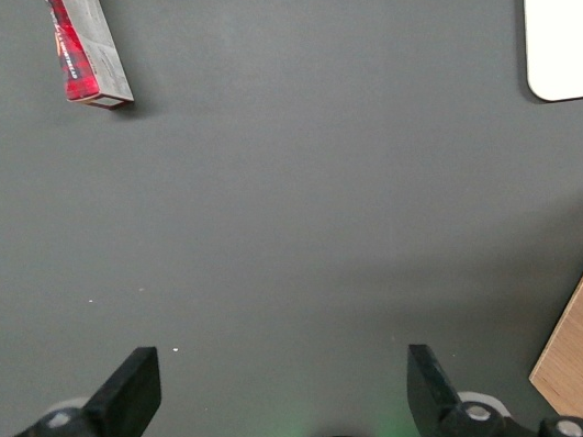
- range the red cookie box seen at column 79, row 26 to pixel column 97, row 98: 8.6 cm.
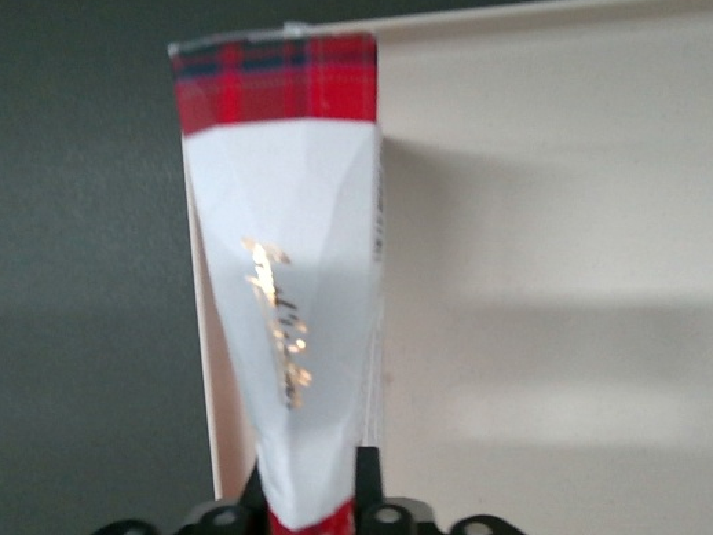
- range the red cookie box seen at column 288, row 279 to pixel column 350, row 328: 1.4 cm.
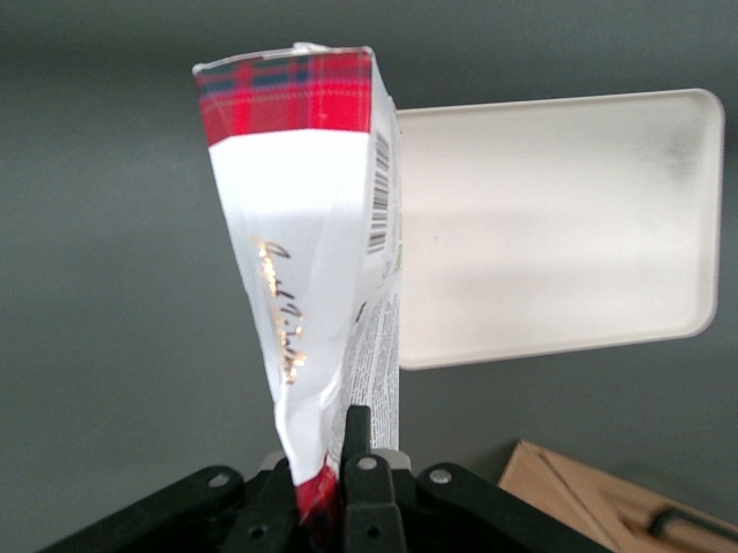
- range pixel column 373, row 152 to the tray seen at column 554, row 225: 42.6 cm.
